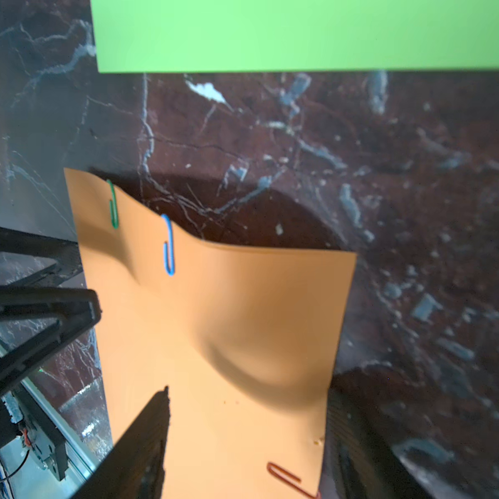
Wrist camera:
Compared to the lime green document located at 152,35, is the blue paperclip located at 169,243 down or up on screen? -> down
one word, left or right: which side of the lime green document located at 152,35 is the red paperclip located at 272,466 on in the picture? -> right
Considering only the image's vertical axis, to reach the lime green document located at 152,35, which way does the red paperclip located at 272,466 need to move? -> up
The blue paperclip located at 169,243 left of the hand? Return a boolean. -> true
